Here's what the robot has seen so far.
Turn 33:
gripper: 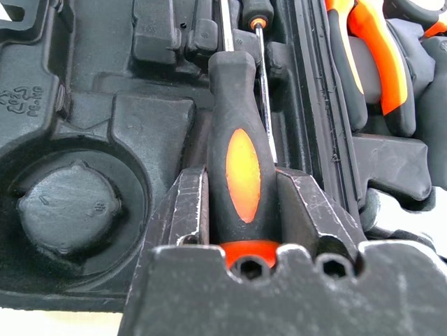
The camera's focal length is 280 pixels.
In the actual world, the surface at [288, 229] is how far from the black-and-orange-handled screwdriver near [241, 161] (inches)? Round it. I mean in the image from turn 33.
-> 1 inch
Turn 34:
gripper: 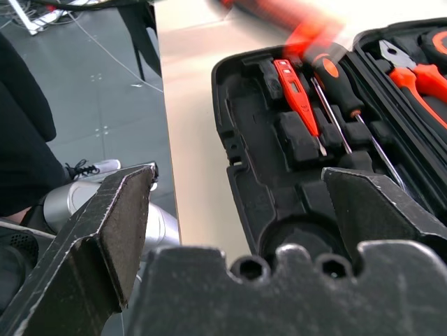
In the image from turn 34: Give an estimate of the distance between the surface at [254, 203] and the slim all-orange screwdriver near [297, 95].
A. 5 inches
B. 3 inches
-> A
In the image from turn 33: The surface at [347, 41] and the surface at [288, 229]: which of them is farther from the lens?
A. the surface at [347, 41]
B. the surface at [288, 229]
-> A
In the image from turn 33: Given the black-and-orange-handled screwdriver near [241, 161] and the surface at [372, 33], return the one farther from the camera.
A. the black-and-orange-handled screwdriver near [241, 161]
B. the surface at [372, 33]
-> B
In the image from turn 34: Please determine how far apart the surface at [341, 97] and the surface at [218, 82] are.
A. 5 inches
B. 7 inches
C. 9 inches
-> A
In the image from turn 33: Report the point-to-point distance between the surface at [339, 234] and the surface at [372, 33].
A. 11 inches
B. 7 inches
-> B
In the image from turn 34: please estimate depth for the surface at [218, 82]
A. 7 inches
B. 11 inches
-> B
